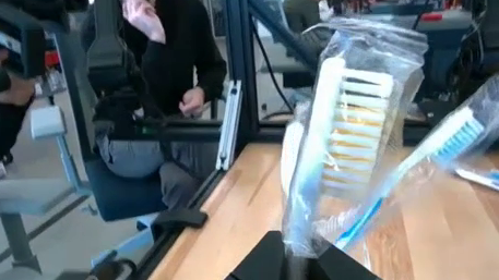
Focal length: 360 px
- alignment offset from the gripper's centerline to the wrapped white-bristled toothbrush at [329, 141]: right: 0.7cm, up: 3.5cm
